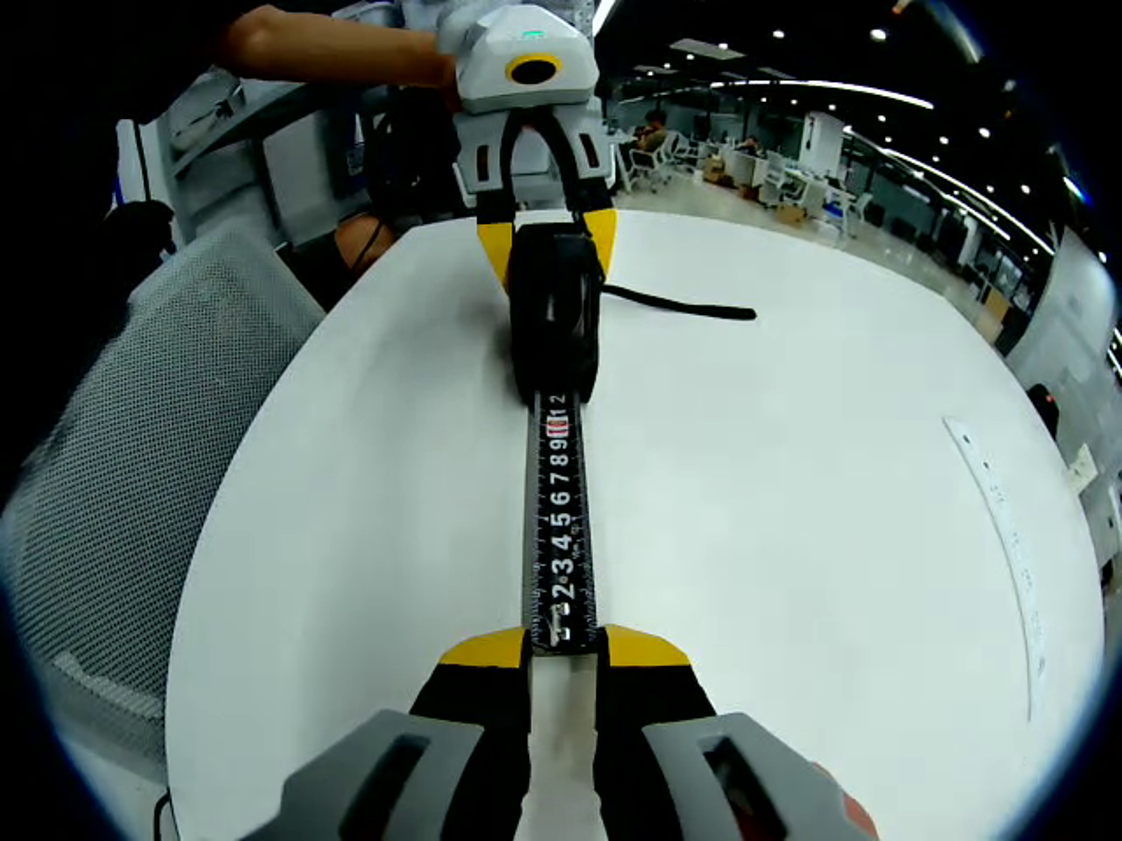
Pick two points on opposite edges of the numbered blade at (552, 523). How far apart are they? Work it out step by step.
Real span ≈ 2.4 cm
Edges: (528, 523), (588, 523)
Apparent span = 588 - 528 = 60 px
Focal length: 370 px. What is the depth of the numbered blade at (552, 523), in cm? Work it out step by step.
Distance = focal length * real span / apparent span = 370 * 2.4 / 60 = 14.8 cm
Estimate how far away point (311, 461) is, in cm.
18.2
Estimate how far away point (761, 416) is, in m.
0.203
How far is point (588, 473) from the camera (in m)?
0.177
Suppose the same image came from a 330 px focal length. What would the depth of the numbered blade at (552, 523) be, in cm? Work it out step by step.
Distance = focal length * real span / apparent span = 330 * 2.4 / 60 = 13.2 cm
